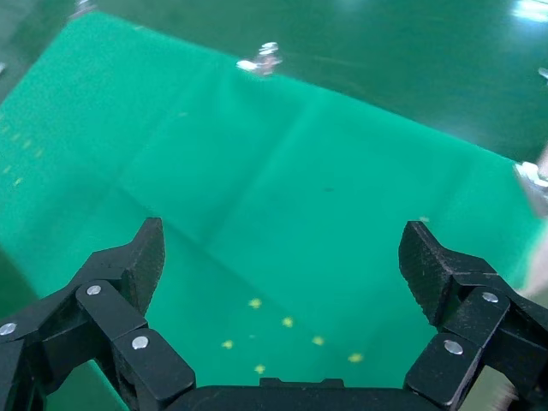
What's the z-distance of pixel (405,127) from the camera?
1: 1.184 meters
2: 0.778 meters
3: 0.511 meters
3
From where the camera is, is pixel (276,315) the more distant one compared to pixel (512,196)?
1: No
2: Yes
2
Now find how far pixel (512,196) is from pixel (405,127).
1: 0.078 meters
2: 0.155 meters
2
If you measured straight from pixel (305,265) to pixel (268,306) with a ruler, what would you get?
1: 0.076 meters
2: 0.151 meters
1
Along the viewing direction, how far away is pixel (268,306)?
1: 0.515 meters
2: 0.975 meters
1
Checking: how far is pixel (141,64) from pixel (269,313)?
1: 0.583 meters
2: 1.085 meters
1
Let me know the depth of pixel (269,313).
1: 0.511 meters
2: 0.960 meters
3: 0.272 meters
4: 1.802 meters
1
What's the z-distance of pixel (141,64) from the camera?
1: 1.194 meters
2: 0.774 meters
2
